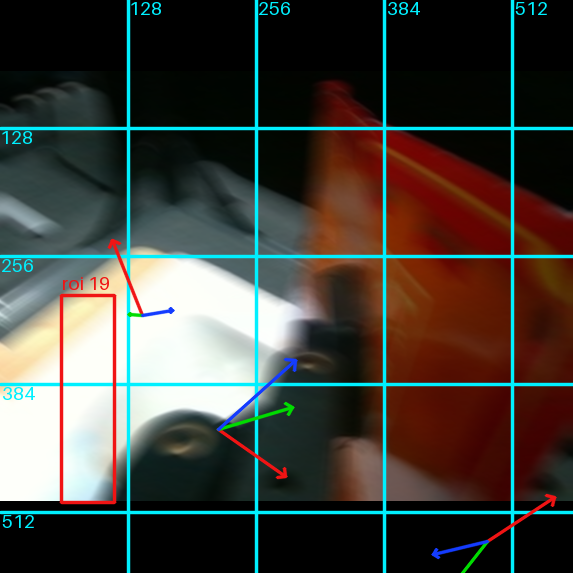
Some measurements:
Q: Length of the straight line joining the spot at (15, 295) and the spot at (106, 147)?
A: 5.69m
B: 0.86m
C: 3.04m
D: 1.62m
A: B
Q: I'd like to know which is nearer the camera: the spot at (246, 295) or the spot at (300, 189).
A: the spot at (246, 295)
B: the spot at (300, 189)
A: A
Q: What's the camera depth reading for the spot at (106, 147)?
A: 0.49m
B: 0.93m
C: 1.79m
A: C
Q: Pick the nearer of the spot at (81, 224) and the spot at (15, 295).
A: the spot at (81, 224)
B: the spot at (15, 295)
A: B
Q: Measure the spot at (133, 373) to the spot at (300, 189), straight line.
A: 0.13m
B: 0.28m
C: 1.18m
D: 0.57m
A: C
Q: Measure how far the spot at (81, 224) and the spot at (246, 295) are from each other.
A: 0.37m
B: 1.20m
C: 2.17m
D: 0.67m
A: B
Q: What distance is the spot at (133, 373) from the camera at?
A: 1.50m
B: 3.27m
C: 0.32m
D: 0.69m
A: C
